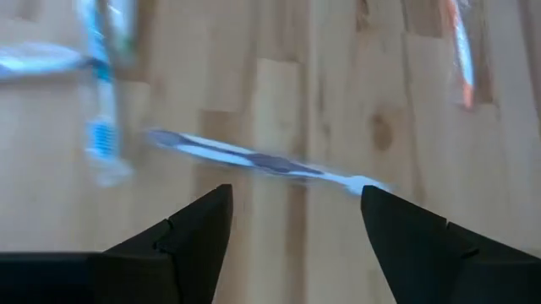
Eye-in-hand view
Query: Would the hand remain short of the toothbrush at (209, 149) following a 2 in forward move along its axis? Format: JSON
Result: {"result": true}
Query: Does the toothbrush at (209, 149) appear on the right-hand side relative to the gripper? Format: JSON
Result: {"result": false}
